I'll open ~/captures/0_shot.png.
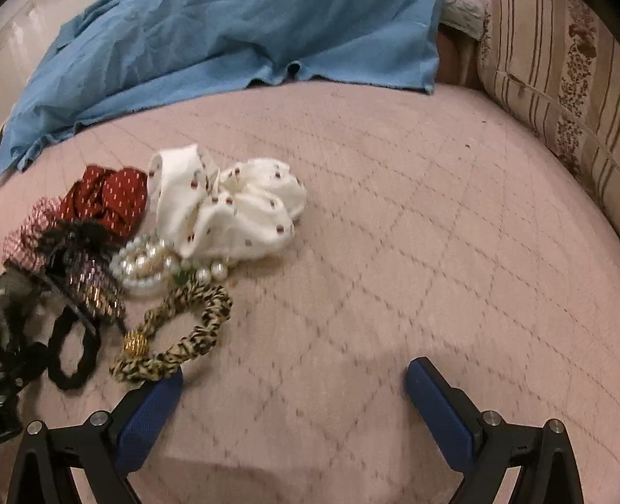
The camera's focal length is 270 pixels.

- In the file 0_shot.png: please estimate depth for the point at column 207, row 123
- 25.3 cm
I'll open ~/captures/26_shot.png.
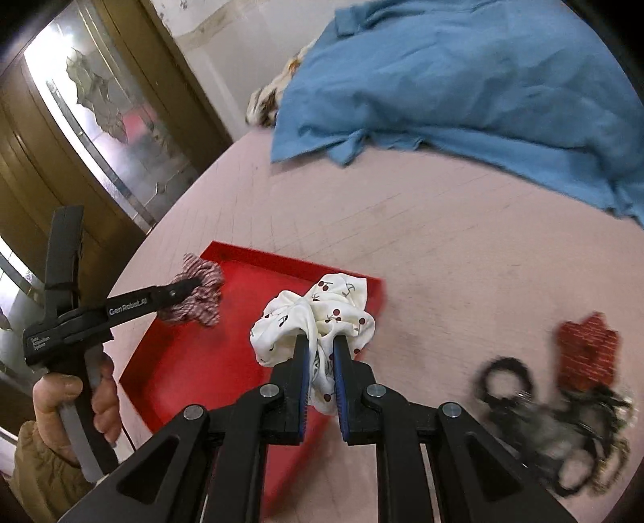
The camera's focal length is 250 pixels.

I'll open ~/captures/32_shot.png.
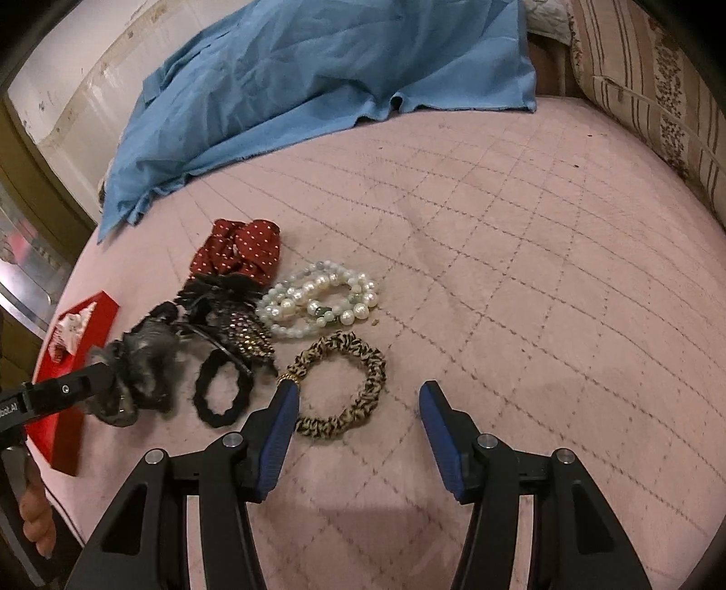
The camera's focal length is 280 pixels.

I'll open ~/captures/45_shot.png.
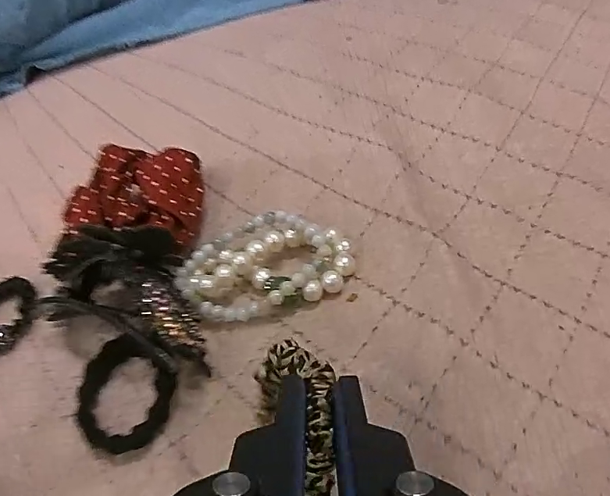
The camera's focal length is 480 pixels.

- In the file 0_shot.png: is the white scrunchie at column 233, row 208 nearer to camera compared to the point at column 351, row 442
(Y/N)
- N
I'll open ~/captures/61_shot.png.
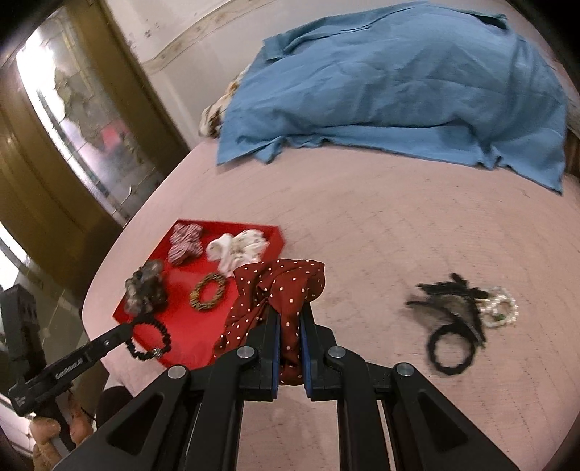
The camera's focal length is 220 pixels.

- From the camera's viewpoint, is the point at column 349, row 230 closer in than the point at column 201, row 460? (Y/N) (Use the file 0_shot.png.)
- N
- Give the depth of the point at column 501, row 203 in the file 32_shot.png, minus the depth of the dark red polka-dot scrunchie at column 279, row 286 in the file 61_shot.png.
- 6.8 cm
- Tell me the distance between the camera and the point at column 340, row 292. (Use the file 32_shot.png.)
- 17.6 cm
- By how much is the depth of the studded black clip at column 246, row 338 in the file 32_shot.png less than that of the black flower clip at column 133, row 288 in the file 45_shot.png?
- 3.8 cm
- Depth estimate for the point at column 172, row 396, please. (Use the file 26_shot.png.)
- 22.0 cm
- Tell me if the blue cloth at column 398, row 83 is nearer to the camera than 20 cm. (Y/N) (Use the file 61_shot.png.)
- N
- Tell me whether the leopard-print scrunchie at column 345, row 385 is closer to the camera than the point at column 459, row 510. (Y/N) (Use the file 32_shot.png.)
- N
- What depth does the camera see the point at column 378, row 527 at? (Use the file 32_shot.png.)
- 9.7 cm
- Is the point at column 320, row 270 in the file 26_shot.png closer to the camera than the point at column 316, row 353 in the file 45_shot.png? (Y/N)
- N
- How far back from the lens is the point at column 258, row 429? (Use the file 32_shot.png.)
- 8.0 cm
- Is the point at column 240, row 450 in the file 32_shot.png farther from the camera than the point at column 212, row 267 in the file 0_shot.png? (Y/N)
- N
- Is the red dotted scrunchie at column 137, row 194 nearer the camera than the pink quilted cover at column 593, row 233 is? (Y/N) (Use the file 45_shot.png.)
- N
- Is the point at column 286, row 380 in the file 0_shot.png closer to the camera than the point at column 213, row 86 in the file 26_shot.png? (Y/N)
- Y
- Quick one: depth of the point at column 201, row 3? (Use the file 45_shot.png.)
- 43.5 cm
